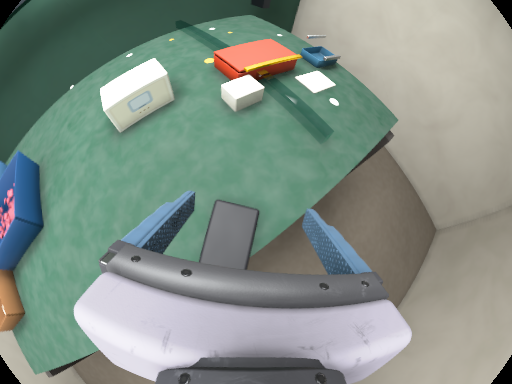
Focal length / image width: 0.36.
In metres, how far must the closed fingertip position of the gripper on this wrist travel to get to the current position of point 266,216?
0.157

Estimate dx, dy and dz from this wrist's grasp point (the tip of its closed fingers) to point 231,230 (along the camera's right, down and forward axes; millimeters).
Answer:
(-38, 50, 122)

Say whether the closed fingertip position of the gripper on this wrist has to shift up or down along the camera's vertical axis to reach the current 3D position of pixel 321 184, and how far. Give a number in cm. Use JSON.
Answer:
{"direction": "up", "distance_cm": 3.8}

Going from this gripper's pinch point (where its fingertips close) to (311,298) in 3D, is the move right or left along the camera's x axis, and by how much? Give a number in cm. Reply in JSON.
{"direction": "right", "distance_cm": 2.8}

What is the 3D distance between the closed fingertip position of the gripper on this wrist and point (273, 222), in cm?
16.0

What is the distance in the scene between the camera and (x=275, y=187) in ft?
1.249

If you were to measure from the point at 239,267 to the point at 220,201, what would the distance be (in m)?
0.129

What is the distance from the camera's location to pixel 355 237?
3.728 feet

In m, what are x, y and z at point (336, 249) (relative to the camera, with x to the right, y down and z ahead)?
(0.061, 0.044, 0.125)

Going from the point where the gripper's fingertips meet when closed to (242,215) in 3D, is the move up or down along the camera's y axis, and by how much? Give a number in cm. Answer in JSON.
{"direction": "down", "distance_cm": 2.3}

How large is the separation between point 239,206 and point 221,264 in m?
0.114

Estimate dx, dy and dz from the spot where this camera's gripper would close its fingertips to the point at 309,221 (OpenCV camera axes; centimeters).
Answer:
(6.4, 1.1, -1.7)

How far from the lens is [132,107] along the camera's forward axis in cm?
34.8

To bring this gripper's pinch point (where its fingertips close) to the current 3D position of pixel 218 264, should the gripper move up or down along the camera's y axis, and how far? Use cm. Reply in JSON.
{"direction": "down", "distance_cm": 10.9}

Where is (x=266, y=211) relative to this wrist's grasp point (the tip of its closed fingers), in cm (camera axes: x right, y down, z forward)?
(2.7, 1.8, 15.5)

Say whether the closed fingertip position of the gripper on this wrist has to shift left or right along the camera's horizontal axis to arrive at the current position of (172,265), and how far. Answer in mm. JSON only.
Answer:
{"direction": "left", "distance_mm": 28}

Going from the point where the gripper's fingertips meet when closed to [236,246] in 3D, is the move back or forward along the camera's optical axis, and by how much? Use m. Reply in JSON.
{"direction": "forward", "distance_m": 0.113}

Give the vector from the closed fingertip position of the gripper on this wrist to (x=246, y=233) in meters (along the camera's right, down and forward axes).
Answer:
(-0.011, 0.056, 0.123)

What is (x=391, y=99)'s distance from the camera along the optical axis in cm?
112.3

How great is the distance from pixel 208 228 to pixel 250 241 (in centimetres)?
8.1
